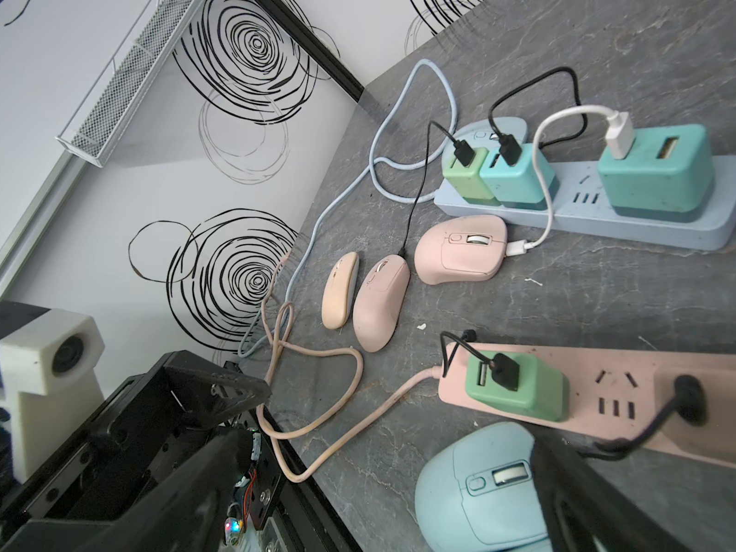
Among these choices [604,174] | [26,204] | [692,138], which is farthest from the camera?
[26,204]

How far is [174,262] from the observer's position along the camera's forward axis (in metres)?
0.666

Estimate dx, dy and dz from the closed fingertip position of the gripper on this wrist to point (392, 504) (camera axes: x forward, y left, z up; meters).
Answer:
(0.168, -0.015, -0.132)

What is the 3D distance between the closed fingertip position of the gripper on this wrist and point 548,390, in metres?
0.103

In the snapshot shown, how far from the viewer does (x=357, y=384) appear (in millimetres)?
355

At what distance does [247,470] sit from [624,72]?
1.934ft

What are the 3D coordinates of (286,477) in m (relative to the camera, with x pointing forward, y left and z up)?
(0.385, 0.098, -0.229)

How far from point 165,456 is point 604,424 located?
0.290 meters

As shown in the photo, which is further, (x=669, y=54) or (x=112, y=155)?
(x=112, y=155)

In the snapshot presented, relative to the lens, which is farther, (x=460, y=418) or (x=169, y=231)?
(x=169, y=231)

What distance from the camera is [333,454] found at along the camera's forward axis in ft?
1.123

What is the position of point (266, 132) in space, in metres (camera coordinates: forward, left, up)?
(0.744, 0.237, 0.317)

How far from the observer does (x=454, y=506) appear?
0.186 meters

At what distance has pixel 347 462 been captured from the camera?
1.057ft

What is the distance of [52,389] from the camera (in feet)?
0.541

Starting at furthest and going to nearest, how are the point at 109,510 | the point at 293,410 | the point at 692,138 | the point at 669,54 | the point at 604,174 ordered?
the point at 293,410 → the point at 669,54 → the point at 109,510 → the point at 604,174 → the point at 692,138

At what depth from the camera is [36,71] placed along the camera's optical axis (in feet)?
1.747

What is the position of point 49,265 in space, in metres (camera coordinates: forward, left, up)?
(0.568, 0.549, 0.018)

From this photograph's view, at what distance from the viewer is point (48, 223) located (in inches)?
21.40

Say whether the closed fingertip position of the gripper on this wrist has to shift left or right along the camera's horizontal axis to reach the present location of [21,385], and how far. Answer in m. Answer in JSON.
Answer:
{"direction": "left", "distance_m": 0.173}

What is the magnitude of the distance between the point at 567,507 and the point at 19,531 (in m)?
0.229

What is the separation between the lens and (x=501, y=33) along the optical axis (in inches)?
16.57

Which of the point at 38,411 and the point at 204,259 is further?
the point at 204,259

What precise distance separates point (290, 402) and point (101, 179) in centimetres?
52.4

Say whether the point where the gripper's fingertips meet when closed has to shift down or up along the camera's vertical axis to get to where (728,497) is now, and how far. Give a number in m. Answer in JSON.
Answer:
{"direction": "down", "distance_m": 0.044}

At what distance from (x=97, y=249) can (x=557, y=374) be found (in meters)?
0.750

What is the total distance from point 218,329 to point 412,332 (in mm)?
553
